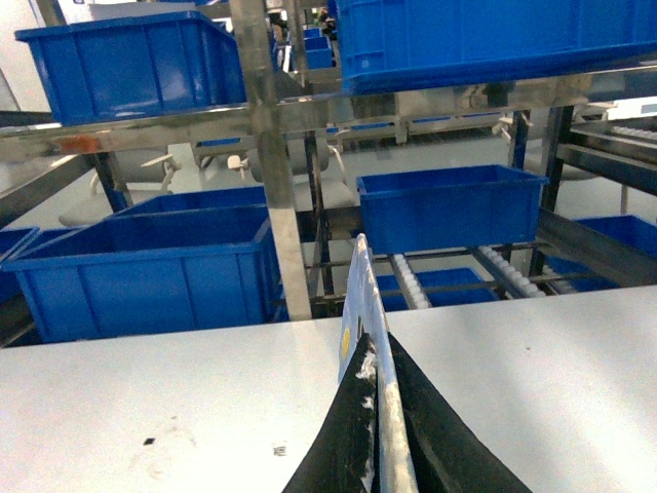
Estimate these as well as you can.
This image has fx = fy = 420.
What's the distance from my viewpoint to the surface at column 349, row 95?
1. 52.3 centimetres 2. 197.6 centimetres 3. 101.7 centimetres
1
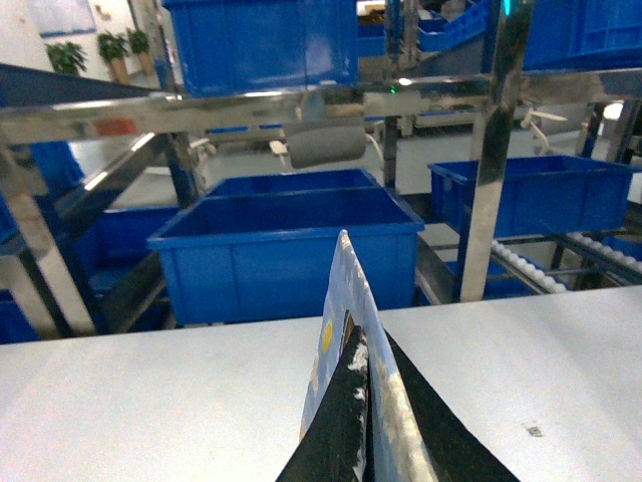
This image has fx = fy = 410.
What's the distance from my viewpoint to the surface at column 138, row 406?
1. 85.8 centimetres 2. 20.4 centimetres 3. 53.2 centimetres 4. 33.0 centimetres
3
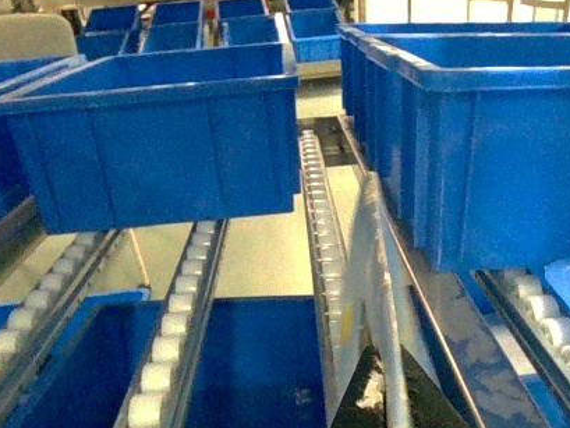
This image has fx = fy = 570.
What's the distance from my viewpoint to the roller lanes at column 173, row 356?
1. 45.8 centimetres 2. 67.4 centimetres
1
